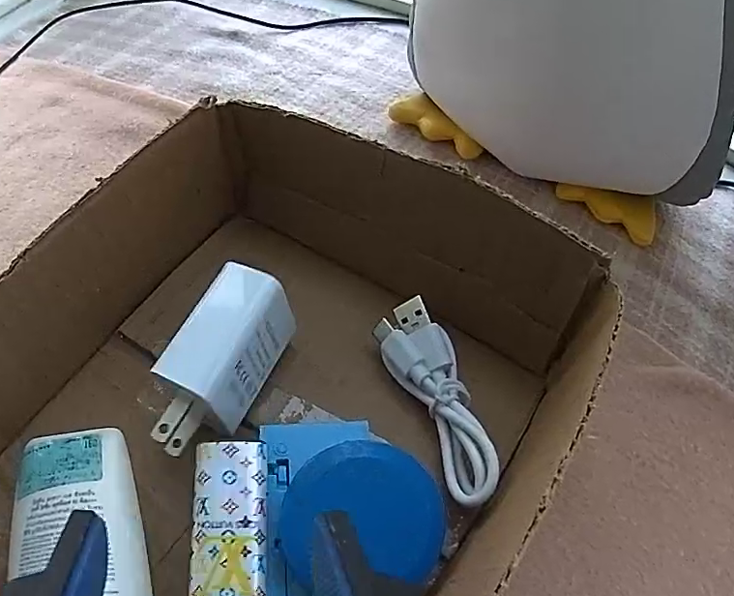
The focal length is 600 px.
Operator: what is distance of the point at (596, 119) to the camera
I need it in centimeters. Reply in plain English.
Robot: Looking through the camera, the point at (596, 119) is about 25.2 centimetres away.
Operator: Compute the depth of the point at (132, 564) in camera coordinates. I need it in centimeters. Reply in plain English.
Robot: The point at (132, 564) lies at roughly 14.6 centimetres from the camera.
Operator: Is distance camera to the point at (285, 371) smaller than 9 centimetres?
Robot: No.
